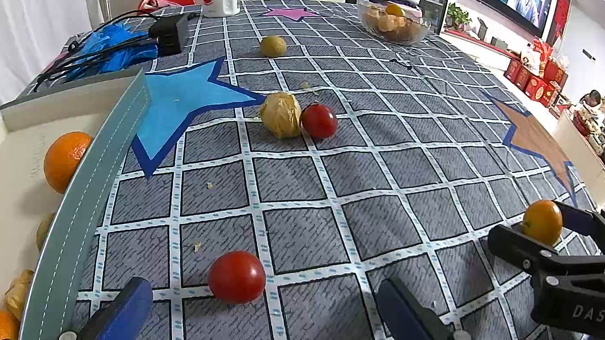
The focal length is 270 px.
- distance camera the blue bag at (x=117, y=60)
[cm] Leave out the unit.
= 24.5
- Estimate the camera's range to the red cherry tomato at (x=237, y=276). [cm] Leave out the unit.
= 9.8
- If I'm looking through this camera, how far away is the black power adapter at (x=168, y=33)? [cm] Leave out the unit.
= 25.0
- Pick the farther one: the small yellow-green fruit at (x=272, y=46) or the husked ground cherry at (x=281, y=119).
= small yellow-green fruit
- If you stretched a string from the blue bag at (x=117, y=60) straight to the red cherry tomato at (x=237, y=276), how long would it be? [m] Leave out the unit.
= 0.290
